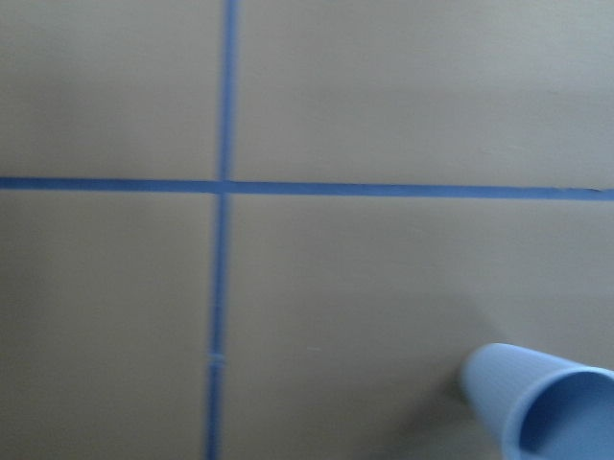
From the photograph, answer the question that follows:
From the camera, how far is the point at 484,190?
35.5 cm

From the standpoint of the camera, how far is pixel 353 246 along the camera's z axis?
13.85 inches

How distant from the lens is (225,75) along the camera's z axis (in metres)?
0.349

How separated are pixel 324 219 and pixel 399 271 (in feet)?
0.236

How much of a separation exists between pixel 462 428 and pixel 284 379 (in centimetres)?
14.8

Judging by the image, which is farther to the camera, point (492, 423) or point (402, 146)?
point (402, 146)

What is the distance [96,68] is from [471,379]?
0.373 meters

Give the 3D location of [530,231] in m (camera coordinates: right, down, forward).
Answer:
(0.178, -0.001, 0.356)

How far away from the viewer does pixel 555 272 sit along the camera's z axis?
1.170 ft

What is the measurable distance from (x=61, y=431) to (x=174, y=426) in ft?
0.285

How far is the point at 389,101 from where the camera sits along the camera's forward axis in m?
0.353

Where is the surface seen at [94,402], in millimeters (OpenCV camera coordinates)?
(-165, 132, 346)

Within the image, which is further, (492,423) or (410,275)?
(410,275)

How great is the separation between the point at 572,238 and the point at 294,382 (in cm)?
25.0

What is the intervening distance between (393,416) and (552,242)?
0.614 feet

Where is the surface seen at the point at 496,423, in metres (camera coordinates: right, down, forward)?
(0.119, 0.120, 0.280)

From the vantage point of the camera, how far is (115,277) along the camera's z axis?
13.64 inches

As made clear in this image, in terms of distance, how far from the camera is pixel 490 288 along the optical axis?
355 mm

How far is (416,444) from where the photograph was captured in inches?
13.91

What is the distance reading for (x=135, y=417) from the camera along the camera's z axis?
34.7cm

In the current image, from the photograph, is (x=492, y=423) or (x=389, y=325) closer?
(x=492, y=423)
